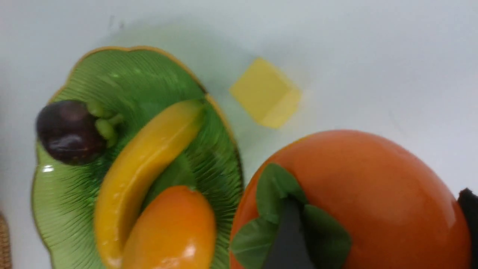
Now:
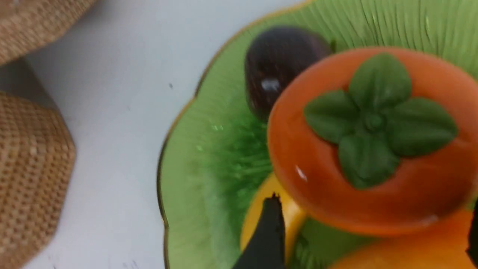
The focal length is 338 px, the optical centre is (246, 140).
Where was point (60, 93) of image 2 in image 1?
out of view
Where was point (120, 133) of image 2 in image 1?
[28, 201]
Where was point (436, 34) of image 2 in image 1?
[148, 77]
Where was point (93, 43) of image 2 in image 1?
out of view
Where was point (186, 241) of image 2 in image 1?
[65, 259]
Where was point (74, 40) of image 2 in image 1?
out of view
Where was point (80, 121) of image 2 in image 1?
[4, 201]
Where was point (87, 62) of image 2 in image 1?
out of view
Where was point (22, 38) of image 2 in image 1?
out of view
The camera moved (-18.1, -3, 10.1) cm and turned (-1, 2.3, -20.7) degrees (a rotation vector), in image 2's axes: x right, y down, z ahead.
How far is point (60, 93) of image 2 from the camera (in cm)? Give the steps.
Same point in image 1: out of view, so can't triangulate
Depth by eye ≈ 35.9 cm
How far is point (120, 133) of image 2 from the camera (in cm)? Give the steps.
Same point in image 1: (28, 201)
Lens distortion: small
With the camera's turn undone = (28, 201) rotated by (1, -2.3, 20.7) degrees = (2, 111)
Parallax in x = 2 - 120 = -118 px
Pixels from centre = 2 - 246 = -244 px
Depth = (focal length · move right - pixels from centre · move ahead) / parallax = (338 · (-18.1) - (-244) · 10.1) / (-118) = (-6117.8 - (-2464.4)) / (-118) = -3653.4 / (-118) = 31.0 cm
